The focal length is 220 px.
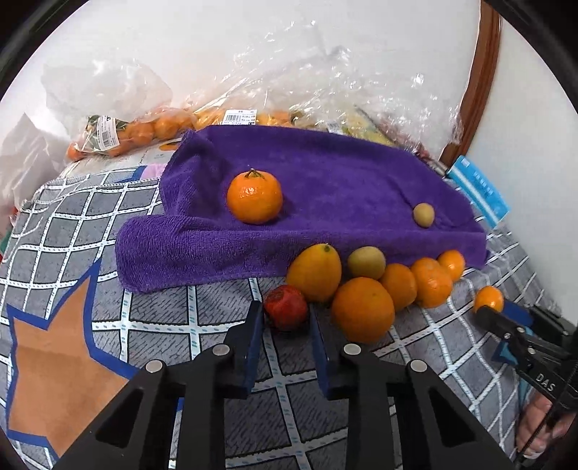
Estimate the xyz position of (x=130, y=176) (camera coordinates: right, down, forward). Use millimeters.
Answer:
(-177, -85, 199)

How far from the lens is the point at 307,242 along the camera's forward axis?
13.4 cm

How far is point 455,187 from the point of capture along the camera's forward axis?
0.326 m

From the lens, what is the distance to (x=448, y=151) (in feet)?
1.690

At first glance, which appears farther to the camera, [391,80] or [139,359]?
[391,80]

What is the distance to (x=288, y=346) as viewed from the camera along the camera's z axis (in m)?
0.118

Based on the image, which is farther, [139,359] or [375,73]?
[375,73]

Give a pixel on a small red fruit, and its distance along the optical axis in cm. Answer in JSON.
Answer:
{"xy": [286, 306], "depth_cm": 11.3}

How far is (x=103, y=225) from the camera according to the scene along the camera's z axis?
15.1cm

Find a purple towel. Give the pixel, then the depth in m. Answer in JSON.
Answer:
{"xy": [325, 188], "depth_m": 0.234}

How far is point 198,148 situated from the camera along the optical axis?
18.1 centimetres

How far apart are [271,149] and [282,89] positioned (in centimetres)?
14.8

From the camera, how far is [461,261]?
0.163m

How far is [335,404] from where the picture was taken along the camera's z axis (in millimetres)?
96

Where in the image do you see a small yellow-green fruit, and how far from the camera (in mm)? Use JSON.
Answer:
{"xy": [423, 214], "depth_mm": 210}

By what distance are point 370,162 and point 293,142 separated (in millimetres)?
123

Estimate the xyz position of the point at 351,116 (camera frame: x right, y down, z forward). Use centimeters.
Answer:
(11.7, -23.6, 32.6)

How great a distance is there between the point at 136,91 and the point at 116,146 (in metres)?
0.091

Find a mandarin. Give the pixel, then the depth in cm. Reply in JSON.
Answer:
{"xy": [255, 197], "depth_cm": 15.7}

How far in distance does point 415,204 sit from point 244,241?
238 mm

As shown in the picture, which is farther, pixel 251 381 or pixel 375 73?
pixel 375 73
